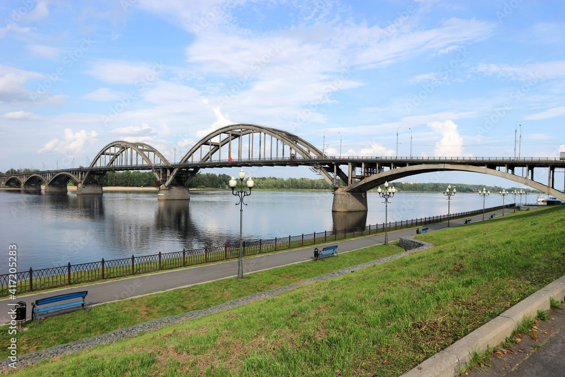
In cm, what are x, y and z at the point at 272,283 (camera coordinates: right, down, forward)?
(-44, 422, 1398)

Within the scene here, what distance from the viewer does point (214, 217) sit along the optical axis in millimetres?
51094

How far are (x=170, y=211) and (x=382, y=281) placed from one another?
190 ft

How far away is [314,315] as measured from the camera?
6246 millimetres

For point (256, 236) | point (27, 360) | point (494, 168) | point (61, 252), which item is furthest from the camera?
point (494, 168)

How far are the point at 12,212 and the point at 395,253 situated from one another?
59.2m

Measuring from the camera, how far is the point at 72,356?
698 cm

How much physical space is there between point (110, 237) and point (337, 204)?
4042cm

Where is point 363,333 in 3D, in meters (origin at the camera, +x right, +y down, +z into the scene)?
(1.24, 2.22, 4.80)

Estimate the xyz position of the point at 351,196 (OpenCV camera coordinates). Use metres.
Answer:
(13.24, 1.53, 60.62)

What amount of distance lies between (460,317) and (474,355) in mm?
1034

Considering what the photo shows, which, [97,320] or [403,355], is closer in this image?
[403,355]

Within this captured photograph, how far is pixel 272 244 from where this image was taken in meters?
22.2

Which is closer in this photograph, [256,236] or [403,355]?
[403,355]

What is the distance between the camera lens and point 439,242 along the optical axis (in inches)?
764

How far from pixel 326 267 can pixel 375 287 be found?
360 inches

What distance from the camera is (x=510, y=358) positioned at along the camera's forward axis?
401cm

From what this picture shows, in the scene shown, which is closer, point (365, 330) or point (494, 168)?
point (365, 330)

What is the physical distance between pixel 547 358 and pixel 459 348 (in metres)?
1.19

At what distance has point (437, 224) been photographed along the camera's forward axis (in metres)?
36.5

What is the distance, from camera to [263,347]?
5.11 metres

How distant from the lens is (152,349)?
582 centimetres

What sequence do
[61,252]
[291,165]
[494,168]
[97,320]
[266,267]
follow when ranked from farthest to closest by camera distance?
[291,165] → [494,168] → [61,252] → [266,267] → [97,320]
